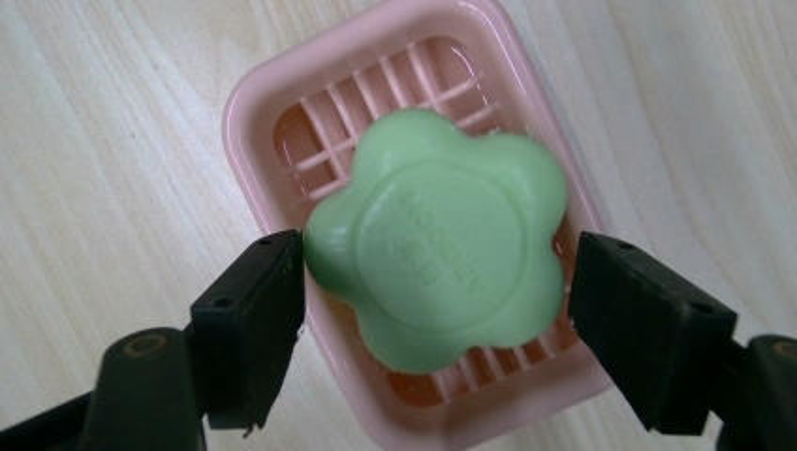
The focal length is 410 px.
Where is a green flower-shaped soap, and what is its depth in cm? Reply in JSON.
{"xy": [442, 254], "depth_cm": 9.3}
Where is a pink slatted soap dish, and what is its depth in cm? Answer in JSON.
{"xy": [273, 113], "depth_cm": 11.9}
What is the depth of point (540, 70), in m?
0.138
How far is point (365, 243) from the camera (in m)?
0.093
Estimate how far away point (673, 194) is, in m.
0.139
